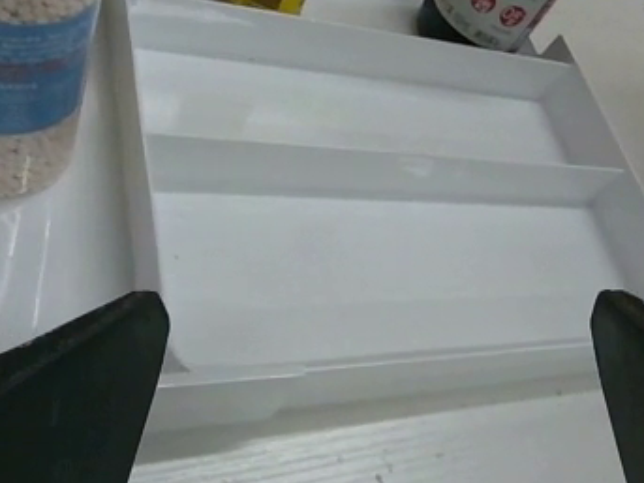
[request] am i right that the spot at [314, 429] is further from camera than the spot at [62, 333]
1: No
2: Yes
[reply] 2
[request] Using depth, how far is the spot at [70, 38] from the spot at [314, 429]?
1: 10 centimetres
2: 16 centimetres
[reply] 2
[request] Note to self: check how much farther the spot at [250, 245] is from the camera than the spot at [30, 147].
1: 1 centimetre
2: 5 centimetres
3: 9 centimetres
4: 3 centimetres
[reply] 2
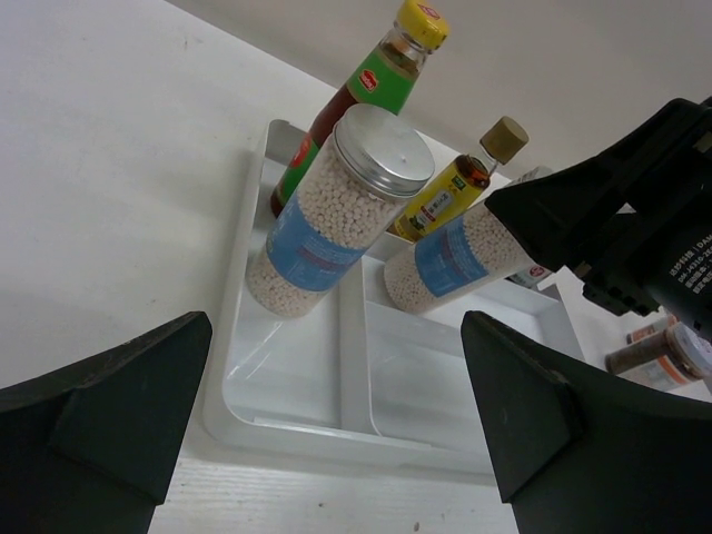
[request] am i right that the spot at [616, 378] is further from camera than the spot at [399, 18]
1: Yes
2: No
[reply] 2
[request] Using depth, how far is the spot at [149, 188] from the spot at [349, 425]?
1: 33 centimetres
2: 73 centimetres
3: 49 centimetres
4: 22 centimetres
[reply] 4
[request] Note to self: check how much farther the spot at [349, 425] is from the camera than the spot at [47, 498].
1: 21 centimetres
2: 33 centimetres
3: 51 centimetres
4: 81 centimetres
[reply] 1
